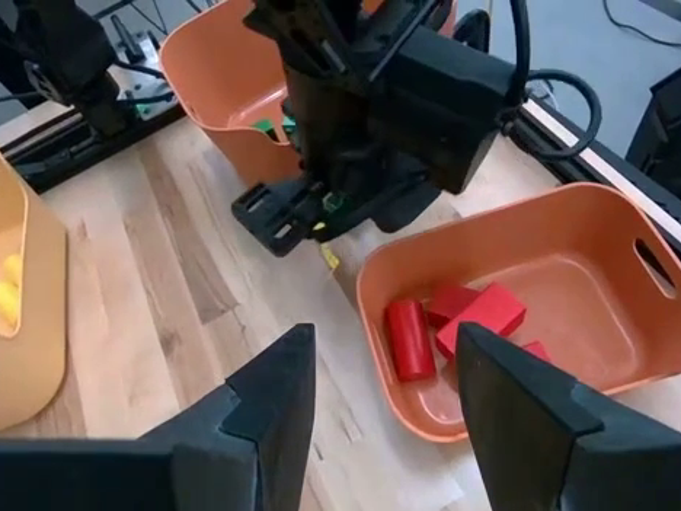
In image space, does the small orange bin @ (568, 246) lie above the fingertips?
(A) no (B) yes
(B) yes
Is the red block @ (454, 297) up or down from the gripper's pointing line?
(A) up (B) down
(B) down
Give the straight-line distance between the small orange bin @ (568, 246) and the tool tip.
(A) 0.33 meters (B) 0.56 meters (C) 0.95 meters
(A) 0.33 meters
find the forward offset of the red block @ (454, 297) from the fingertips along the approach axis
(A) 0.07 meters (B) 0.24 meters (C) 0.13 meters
(B) 0.24 meters
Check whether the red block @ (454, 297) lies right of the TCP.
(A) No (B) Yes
(B) Yes
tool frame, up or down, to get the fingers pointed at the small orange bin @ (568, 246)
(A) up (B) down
(B) down
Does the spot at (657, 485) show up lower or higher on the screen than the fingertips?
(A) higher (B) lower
(B) lower
